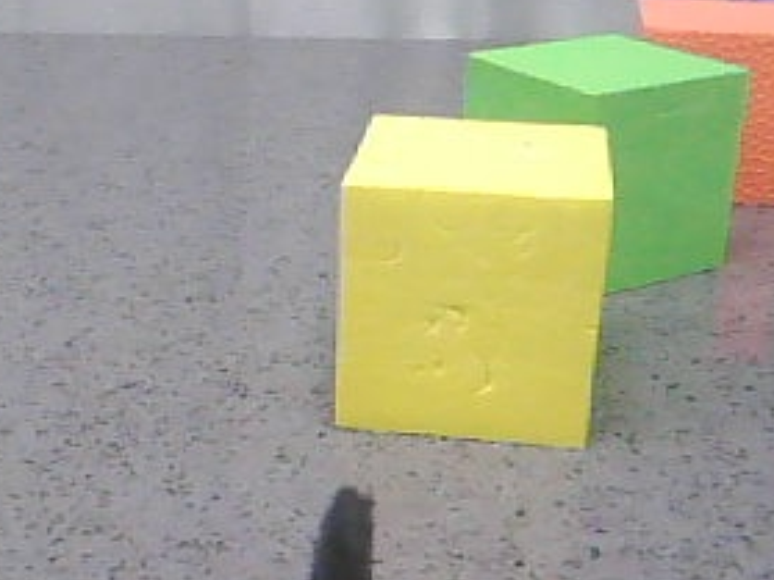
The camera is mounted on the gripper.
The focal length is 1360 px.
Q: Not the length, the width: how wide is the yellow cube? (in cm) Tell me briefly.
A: The span of the yellow cube from edge to edge is 5.8 centimetres.
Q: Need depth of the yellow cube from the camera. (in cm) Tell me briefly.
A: The distance from the camera to the yellow cube is 30.1 centimetres.
